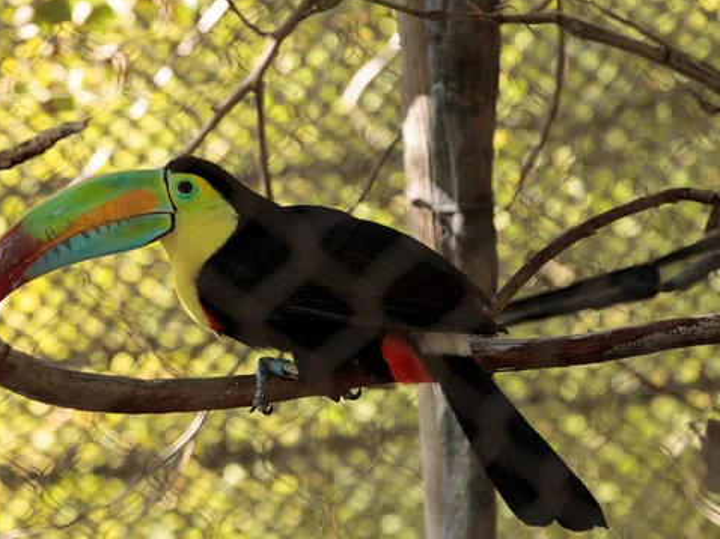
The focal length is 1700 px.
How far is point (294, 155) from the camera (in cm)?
144.7
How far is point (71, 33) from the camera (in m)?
1.385
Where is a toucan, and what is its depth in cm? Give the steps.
Position in the image: (300, 301)
Edge pixels: (61, 193), (603, 514)
Size in the image = √((603 − 61)² + (514 − 193)²) = 630 px
Physical size ≈ 40.0 cm
Distance = focal length × physical size ÷ size in the image = 1700 × 40.0 ÷ 630 = 107.9 cm
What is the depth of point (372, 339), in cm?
107.8
